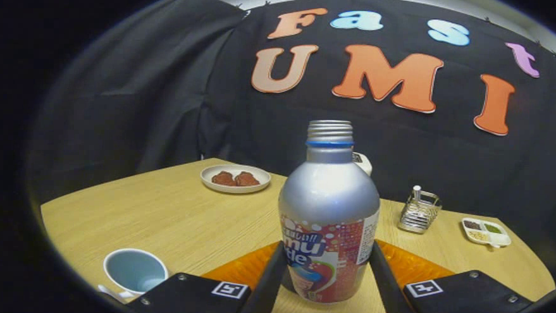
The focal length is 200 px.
* **measured depth of the orange coaster near 412,266:** 3.2 in
* **measured depth of the uncapped silver aluminium bottle near 328,215:** 4.0 in
* **the wooden counter near 165,222 or point 287,131 in front:** the wooden counter near 165,222
* **point 351,19 depth:** 24.1 in
* **farther from viewpoint point 286,112 vs point 430,294:** point 286,112
* **camera-to-point 290,257 distance:** 4.9 in
* **Distance (the uncapped silver aluminium bottle near 328,215, the orange coaster near 412,266):** 2.5 in
* **point 471,169 camera depth:** 18.3 in
